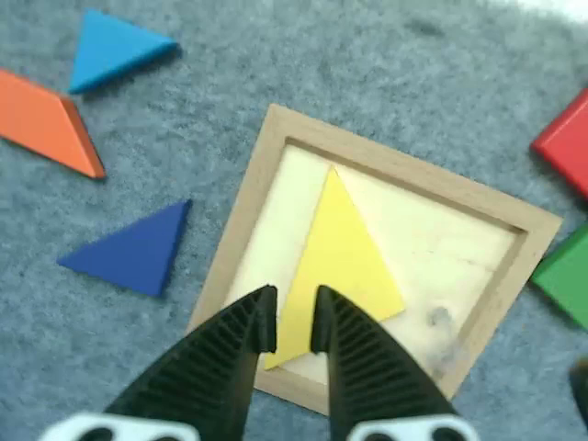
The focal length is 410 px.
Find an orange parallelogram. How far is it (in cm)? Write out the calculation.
Pixel: (46, 124)
Edges: (38, 153), (64, 96)
Apparent span = sqrt((64 - 38)**2 + (153 - 96)**2) = 63 px
Real span ~ 2.5 cm
Depth = focal length * real span / apparent span = 410 * 2.5 / 63 = 16.3 cm
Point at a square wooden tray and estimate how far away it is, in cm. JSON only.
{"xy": [413, 177], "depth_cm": 15.9}
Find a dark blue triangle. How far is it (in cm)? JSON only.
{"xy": [139, 253], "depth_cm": 17.4}
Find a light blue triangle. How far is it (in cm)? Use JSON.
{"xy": [111, 48], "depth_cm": 15.3}
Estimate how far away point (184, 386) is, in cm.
8.5
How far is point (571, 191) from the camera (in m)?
0.166
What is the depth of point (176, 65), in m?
0.163
